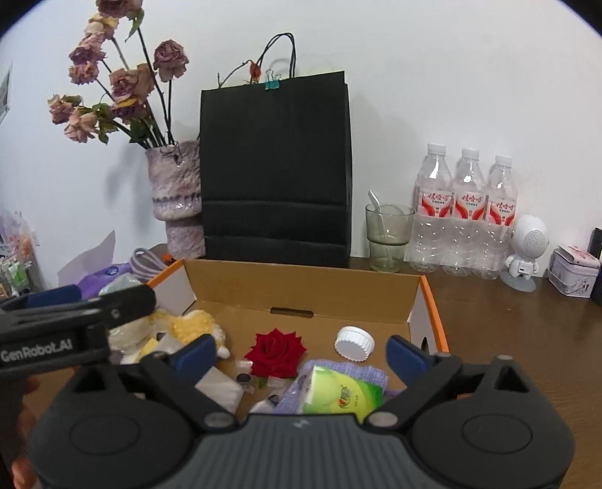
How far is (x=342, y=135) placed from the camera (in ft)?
1.166

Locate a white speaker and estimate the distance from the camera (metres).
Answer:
(526, 247), 0.379 metres

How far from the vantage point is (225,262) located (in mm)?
366

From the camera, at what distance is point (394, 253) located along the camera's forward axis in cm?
46.2

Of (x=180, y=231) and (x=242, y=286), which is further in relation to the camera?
(x=180, y=231)

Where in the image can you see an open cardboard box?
(301, 286)

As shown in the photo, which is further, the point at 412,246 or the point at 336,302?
the point at 412,246

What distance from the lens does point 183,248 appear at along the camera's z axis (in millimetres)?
535

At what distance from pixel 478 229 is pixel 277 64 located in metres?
0.478

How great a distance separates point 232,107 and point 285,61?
0.154 meters

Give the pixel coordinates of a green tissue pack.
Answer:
(339, 393)

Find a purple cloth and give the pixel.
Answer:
(371,377)

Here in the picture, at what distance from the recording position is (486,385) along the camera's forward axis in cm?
6.3

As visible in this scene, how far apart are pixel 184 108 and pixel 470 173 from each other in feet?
1.948

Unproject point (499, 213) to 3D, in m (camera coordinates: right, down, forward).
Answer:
(0.335, -0.098, 0.384)

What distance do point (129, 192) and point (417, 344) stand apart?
784 millimetres

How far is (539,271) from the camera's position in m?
0.438

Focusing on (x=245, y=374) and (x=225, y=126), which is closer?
(x=245, y=374)

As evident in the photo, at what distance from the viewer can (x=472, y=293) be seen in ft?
1.330

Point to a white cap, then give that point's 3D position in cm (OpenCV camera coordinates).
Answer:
[356,343], at (5.3, 7.2, 26.7)

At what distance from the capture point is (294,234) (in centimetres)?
44.5

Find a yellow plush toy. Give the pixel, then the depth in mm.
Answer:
[195,323], 276 mm

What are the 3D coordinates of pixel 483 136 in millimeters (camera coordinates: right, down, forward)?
(323, -240, 380)
